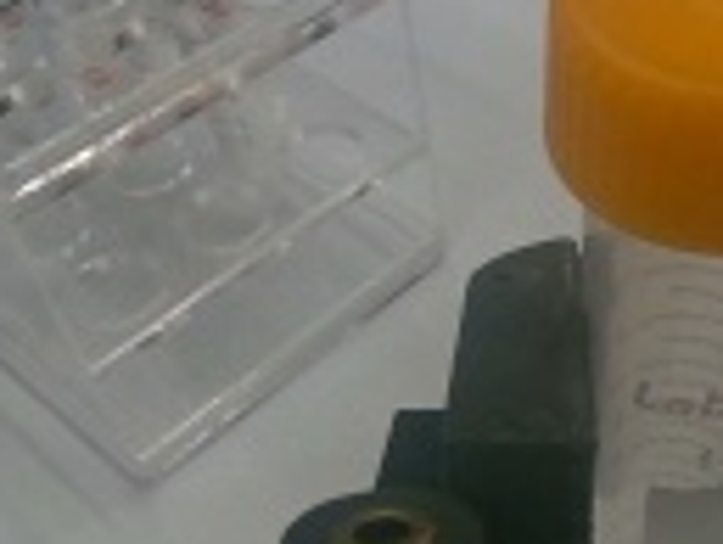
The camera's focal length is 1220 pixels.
the surface at (137, 389) camera distance (centimeters) = 25
the surface at (120, 243) camera distance (centimeters) = 24
the surface at (501, 305) camera distance (centimeters) = 9
the surface at (75, 445) camera distance (centimeters) = 25
the surface at (126, 479) camera distance (centimeters) = 24
the surface at (238, 524) camera distance (centimeters) = 23
the surface at (64, 36) distance from lens (centimeters) = 22
d(the surface at (75, 445), the surface at (64, 36)) (centimeters) = 8
